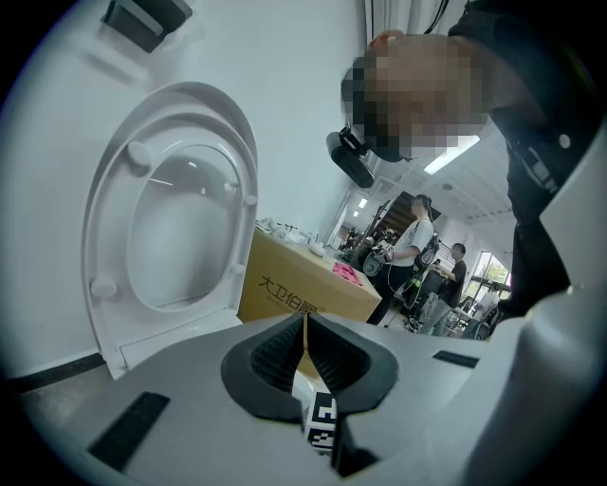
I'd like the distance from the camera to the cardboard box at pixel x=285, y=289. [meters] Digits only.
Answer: 0.724
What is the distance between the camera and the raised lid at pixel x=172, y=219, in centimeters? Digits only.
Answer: 22.9
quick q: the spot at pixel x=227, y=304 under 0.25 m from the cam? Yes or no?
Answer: No.
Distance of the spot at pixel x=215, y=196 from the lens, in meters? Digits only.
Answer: 0.300
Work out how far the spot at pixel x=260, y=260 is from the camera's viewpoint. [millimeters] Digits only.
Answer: 761
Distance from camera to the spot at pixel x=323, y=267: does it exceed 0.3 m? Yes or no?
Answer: Yes.
